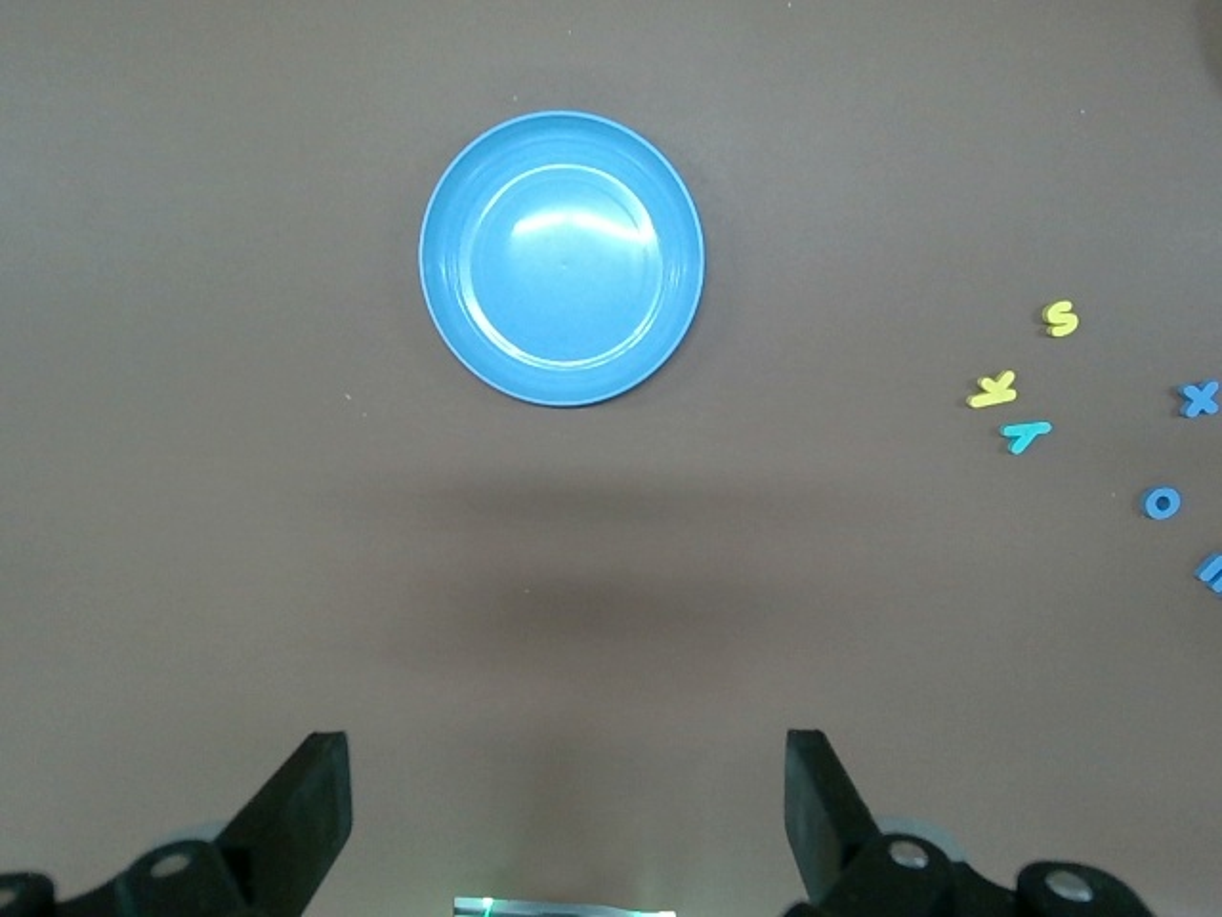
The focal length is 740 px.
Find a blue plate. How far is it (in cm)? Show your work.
Pixel: (562, 243)
Edge pixels: (459, 155), (664, 361)
Size in the image = √((664 − 459)² + (361 − 155)²) = 291 px
True size ≈ 19.8 cm
Depth = focal length × true size / size in the image = 740 × 19.8 / 291 = 50.4 cm
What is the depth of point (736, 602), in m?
0.584
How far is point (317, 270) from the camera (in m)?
0.539
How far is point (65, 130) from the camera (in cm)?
52.4
